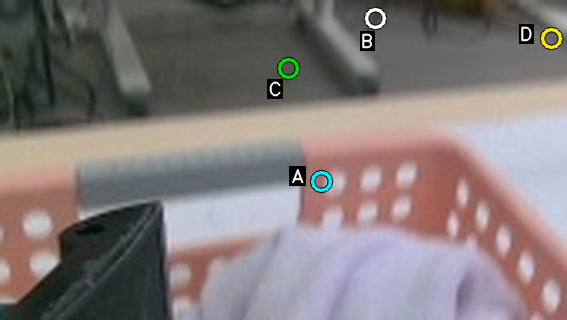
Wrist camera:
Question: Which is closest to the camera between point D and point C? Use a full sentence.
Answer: Measured from the camera, the closer of point D and point C is point C.

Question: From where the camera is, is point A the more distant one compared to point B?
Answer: no

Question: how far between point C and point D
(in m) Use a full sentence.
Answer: The direct distance between point C and point D works out to 0.93 m.

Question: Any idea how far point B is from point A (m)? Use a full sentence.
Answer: The distance of point B from point A is about 2.09 m.

